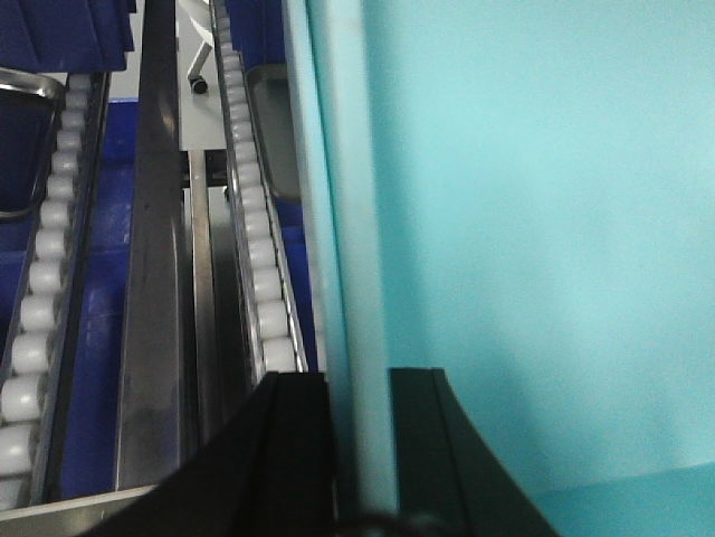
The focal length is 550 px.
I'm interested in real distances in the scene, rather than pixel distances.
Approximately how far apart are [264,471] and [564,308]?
0.453 ft

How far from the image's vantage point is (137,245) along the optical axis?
436 mm

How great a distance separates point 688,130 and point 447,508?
184 mm

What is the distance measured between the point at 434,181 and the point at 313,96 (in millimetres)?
91

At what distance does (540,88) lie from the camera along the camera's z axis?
0.615 ft

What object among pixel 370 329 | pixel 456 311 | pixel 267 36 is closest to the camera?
pixel 370 329

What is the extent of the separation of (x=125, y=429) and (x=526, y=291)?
26.2 centimetres

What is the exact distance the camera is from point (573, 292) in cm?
18.8

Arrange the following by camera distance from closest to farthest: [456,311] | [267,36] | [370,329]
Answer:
[370,329] → [456,311] → [267,36]

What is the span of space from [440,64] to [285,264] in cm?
30.6

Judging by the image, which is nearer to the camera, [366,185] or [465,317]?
[366,185]

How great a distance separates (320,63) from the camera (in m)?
0.094

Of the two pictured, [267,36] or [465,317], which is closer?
[465,317]

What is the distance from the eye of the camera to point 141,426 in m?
0.336

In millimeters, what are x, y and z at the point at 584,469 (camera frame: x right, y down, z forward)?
(81, 76, 188)

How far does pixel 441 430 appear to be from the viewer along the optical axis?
0.285 ft

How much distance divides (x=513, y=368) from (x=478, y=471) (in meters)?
0.112

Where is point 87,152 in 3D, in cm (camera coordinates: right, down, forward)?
(-25.4, -9.0, 55.2)

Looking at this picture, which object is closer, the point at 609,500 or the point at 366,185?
the point at 366,185

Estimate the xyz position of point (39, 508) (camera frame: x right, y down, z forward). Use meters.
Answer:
(-0.162, 0.141, 0.296)

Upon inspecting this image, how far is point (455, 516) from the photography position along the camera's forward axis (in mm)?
69

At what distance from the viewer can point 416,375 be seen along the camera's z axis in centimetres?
10.1

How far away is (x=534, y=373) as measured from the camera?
0.184m
